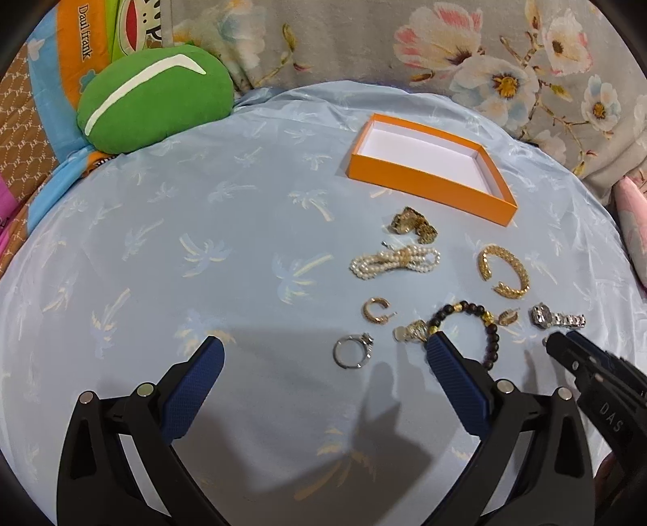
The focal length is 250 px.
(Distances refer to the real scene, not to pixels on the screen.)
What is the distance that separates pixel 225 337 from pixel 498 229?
0.30m

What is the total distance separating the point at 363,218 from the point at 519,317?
0.553ft

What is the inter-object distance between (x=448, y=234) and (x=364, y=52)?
43.6 cm

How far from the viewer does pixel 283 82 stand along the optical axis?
1.490 feet

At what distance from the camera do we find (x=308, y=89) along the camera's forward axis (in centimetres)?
42.7

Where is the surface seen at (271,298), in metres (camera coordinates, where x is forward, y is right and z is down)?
(0.160, -0.034, 0.023)

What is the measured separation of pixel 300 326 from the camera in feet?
0.49

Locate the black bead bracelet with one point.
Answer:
(491, 336)

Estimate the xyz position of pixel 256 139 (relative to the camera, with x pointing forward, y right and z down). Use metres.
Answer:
(0.332, -0.102, -0.185)

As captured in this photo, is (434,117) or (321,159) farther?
(434,117)

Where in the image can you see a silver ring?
(352, 352)

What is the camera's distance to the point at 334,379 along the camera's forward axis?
0.418 feet

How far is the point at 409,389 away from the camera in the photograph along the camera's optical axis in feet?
0.41

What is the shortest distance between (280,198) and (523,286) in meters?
0.25

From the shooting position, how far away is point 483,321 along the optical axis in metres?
0.16

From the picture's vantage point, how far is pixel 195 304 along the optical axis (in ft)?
0.49

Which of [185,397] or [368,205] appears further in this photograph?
[368,205]

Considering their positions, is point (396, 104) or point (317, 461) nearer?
point (317, 461)

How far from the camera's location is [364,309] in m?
0.16
